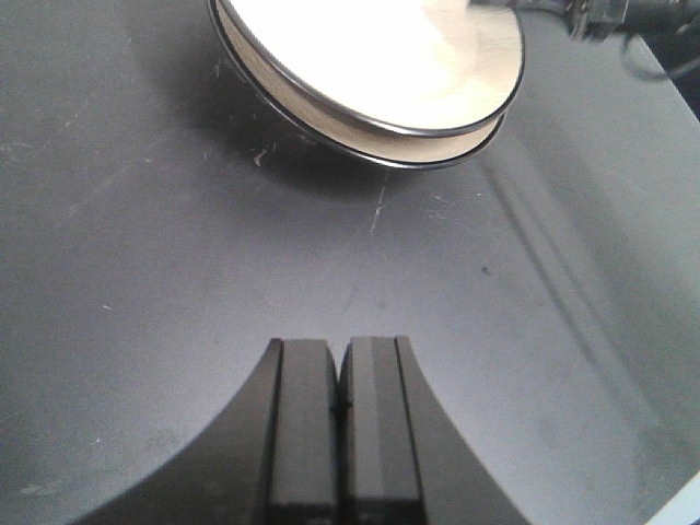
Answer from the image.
* **top plate pixel:** column 383, row 56
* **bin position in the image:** Can't see any bin.
